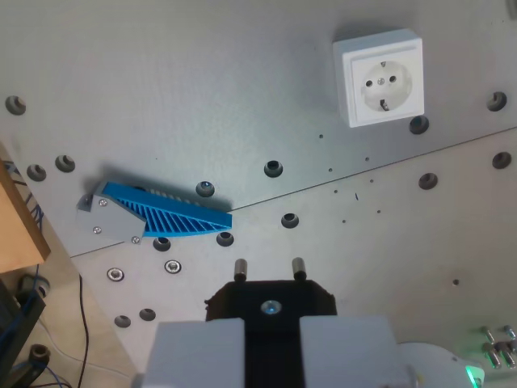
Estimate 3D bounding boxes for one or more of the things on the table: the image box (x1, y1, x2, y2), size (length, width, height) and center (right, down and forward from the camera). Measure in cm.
- white power socket: [334, 29, 424, 127], [6.4, 6.2, 5.3], [9.7, -9.8, 40.7] cm

